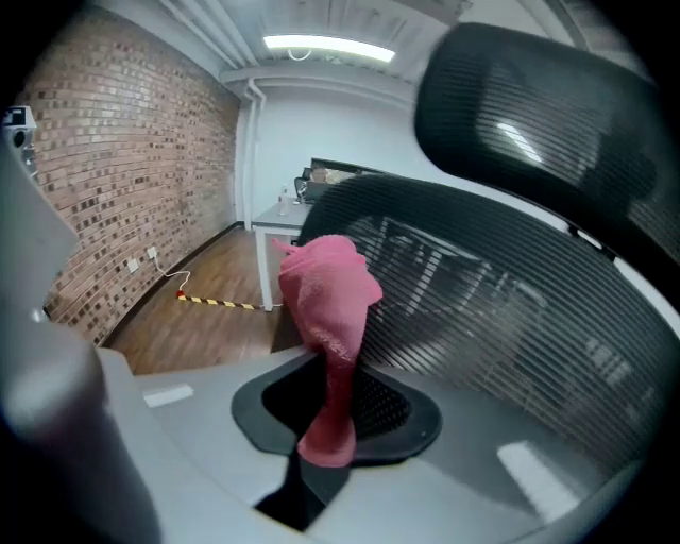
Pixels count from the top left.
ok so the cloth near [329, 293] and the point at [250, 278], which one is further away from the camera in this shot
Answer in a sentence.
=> Comparing how far the cloth near [329, 293] and the point at [250, 278] are from the camera, the farther is the point at [250, 278].
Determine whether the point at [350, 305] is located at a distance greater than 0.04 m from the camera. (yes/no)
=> Yes.
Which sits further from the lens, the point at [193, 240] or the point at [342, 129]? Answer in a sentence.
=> Given the point at [342, 129] and the point at [193, 240], the farther one from the lens is the point at [342, 129].
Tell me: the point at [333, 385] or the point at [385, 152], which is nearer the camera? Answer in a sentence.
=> Of the point at [333, 385] and the point at [385, 152], the one in front from the camera's view is the point at [333, 385].
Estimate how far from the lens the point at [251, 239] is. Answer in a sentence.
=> From where the picture was taken, the point at [251, 239] is about 2.34 m away.
